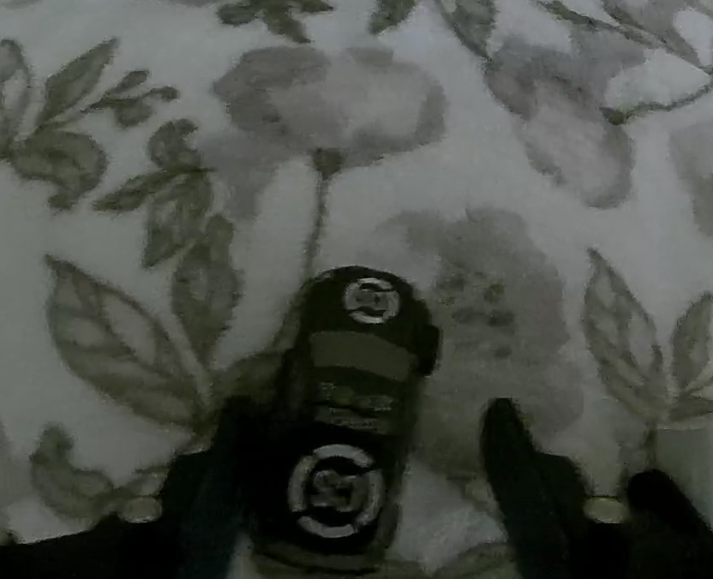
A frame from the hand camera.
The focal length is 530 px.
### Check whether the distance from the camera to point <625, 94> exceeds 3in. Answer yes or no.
yes

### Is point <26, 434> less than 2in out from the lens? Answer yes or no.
no

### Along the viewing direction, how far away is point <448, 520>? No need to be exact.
5in

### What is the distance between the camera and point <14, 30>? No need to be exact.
6in

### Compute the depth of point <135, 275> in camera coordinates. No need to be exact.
5in

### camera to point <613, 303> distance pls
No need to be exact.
6in

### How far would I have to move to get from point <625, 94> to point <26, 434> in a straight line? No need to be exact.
8in

